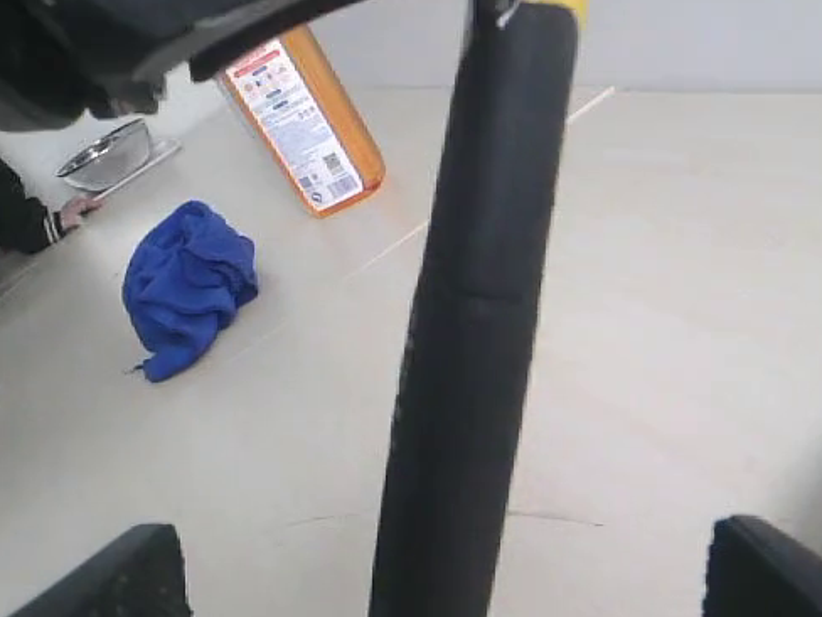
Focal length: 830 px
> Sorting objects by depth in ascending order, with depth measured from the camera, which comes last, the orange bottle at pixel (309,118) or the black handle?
the orange bottle
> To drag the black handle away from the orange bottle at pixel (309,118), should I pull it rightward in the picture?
yes
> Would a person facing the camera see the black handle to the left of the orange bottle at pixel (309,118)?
yes
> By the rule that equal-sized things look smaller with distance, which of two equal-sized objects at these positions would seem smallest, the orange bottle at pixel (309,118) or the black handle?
the orange bottle
